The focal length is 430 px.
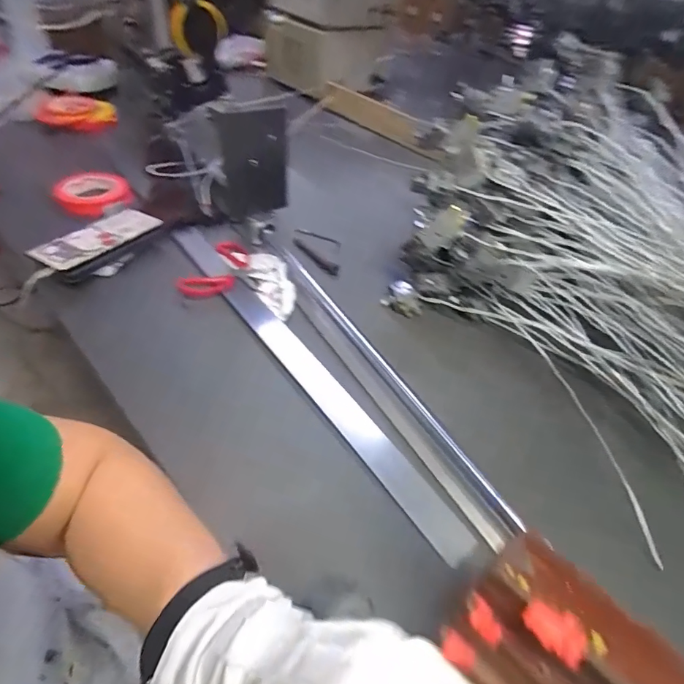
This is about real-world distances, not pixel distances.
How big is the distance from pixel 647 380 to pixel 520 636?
1.160 ft

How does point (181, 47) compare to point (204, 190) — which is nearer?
point (204, 190)

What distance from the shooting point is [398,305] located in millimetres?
611

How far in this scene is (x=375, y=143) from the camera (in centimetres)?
106.4

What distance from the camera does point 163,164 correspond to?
71.1cm

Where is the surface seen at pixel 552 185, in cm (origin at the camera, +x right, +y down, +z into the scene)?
(26.8, -20.0, 55.0)

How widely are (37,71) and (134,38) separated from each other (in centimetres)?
25.4

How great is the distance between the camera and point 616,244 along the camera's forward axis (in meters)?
0.536

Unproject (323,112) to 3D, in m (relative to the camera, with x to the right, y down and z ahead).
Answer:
(-0.050, -0.620, 1.168)

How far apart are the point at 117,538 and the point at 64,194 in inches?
26.18

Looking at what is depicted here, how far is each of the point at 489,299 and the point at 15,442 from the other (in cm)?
51.7

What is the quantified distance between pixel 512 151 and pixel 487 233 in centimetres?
11.3

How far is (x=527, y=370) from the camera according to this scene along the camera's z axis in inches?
20.32

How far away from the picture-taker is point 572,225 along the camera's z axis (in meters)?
0.548

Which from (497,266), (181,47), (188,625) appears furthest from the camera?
(181,47)

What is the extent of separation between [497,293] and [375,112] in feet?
2.460

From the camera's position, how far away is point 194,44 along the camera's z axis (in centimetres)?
87.0

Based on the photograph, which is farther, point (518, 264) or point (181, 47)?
point (181, 47)

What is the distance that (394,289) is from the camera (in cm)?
61.8

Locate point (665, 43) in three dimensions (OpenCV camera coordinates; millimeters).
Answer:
(1383, -1277, 1845)

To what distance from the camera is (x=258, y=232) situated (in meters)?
0.664

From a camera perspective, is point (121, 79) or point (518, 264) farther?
point (121, 79)

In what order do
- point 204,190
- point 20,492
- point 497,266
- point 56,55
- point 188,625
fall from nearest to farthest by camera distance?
point 188,625, point 20,492, point 497,266, point 204,190, point 56,55
